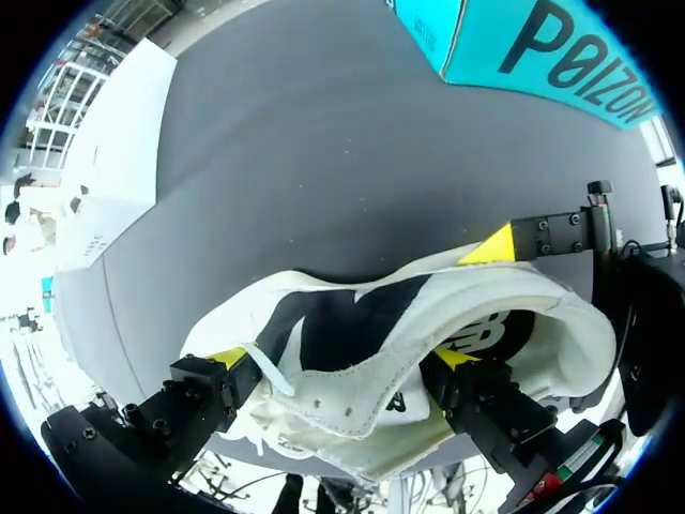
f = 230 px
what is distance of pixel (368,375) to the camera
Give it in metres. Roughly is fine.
Its depth is about 0.07 metres.
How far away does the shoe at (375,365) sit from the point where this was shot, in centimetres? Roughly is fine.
I'd say 7 centimetres.
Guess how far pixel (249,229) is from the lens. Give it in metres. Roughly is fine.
0.17 metres, roughly.
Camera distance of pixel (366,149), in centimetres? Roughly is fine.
Roughly 15 centimetres from the viewpoint.
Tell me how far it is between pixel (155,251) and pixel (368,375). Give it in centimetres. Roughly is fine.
Best guess: 27 centimetres.
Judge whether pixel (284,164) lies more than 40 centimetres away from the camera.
No
